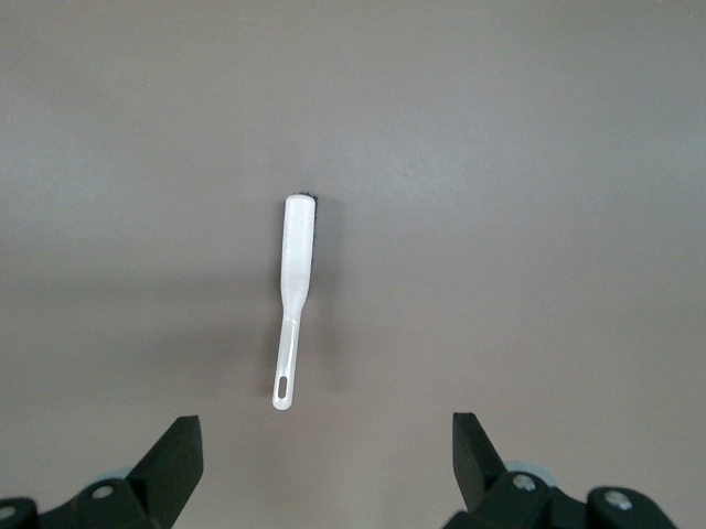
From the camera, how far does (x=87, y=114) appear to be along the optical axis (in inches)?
22.50

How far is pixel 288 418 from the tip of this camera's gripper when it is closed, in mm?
506

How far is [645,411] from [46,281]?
2.976 ft

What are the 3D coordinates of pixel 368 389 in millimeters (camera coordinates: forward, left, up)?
(632, -20, -183)

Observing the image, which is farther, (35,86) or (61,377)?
(61,377)

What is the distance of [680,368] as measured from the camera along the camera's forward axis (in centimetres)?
64.4

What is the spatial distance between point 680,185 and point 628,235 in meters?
0.101

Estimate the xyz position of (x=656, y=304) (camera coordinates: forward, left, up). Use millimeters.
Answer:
(630, -449, -57)

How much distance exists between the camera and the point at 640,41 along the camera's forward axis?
0.583 metres

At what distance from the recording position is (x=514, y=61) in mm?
581

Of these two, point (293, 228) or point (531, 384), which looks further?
point (531, 384)

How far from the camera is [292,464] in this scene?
0.642m

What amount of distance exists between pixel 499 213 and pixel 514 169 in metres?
0.065

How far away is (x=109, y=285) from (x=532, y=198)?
61.2 centimetres

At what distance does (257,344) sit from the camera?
0.618 meters

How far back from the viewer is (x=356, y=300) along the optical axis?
2.017 feet

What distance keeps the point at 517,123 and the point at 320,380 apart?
0.462m

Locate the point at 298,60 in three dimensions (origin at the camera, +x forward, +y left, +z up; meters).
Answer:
(0.572, 0.077, 0.278)

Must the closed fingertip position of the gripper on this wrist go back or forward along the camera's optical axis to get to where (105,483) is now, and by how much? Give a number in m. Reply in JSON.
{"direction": "back", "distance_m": 0.034}

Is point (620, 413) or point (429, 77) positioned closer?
point (429, 77)

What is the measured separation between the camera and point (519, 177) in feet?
1.971

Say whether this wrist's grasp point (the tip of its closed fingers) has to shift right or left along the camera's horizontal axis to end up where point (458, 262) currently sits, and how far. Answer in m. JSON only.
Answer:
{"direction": "right", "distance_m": 0.158}

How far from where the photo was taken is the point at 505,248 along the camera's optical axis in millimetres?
613

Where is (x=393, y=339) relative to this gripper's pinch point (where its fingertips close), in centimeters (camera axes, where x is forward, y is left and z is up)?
(46.0, -6.6, -4.8)

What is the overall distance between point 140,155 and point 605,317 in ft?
2.313
